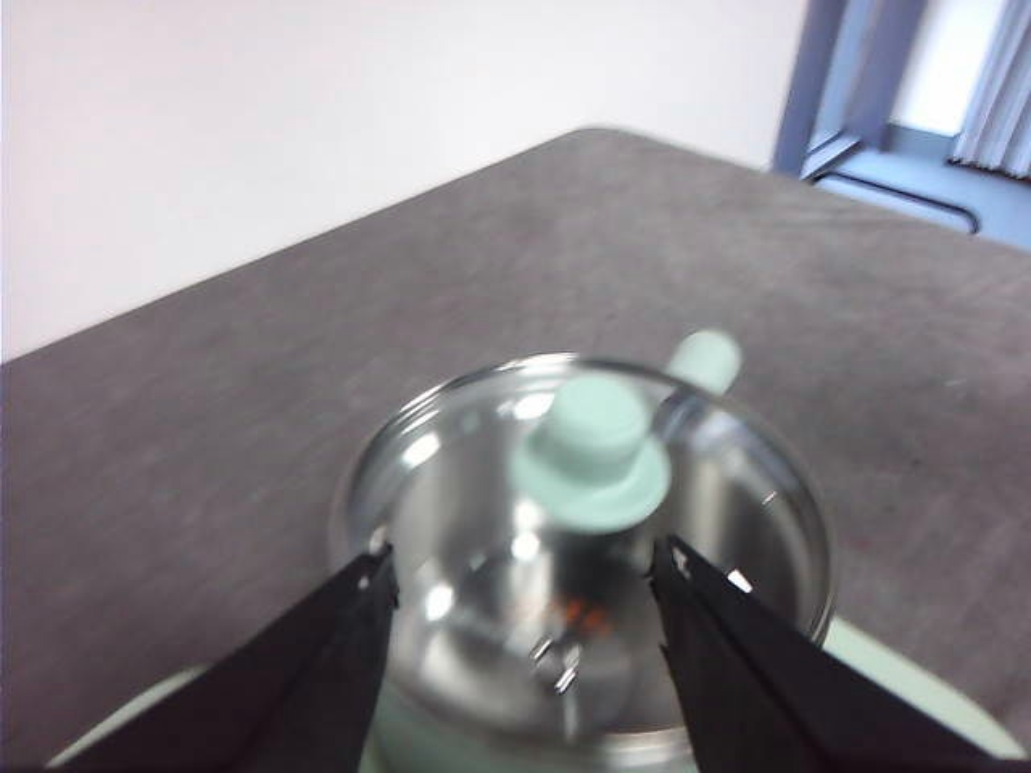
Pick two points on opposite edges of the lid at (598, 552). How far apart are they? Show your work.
Physical span ≈ 15.6 cm
Opposite edges: (330, 546), (828, 558)
Apparent span = sqrt((828 - 330)^2 + (558 - 546)^2) = 498 px
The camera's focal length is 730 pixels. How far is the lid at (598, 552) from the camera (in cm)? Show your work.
Distance from the camera = focal length * physical span / apparent span = 730 * 15.6 / 498 = 22.9 cm
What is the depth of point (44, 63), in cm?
47.5
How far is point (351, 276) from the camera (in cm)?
63.6
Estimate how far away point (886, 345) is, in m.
0.574
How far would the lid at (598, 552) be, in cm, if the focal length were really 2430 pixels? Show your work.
Distance from the camera = focal length * physical span / apparent span = 2430 * 15.6 / 498 = 76.1 cm
